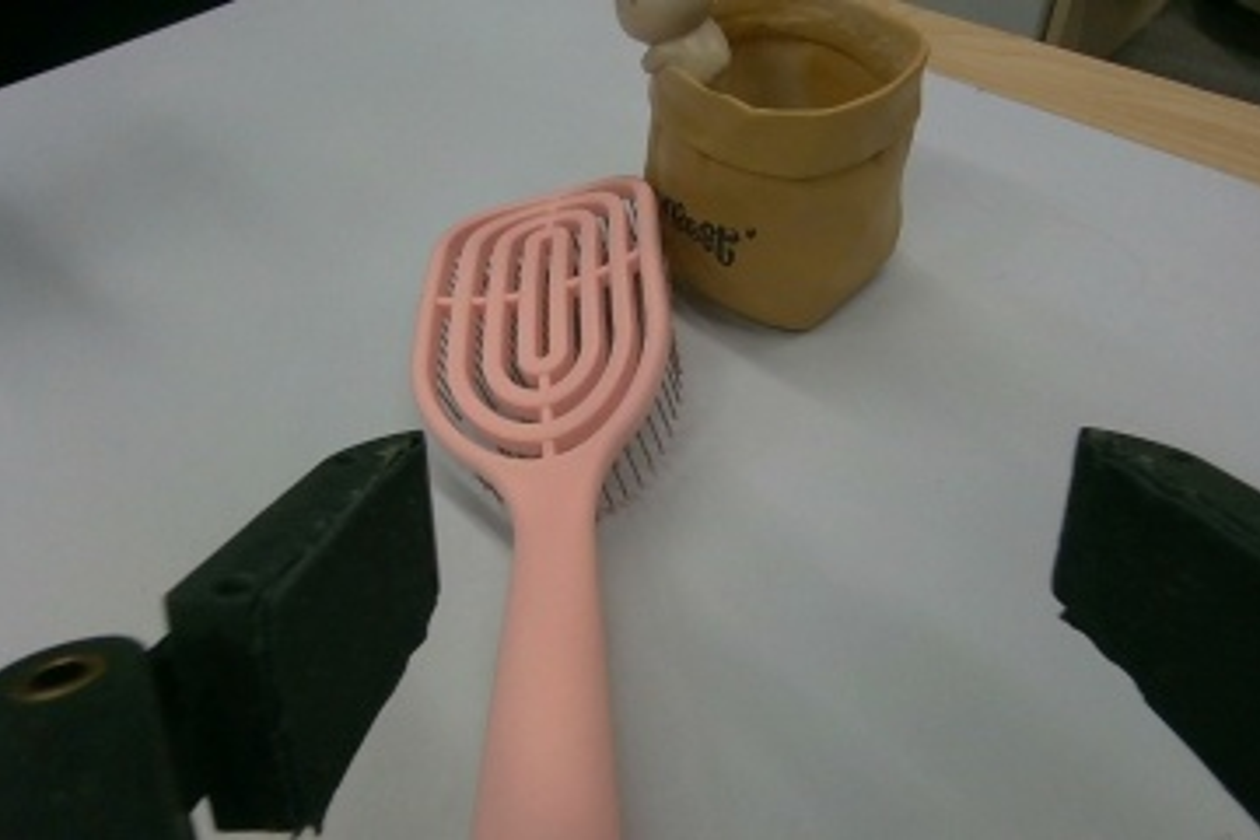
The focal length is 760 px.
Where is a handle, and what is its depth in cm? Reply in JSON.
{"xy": [547, 778], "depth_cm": 13.5}
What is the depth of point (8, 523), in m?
0.222
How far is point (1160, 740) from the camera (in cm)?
16.2
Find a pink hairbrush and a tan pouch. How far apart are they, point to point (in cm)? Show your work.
Pink hairbrush: pixel (540, 372), depth ≈ 19.9 cm
Tan pouch: pixel (778, 145), depth ≈ 19.5 cm
Difference across the image ≈ 8.5 cm
Depth difference = 19.9 - 19.5 = 0.4 cm
Total distance = √(difference across the image² + depth difference²) = √(8.5² + 0.4²) = 8.5 cm
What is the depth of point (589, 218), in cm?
23.4
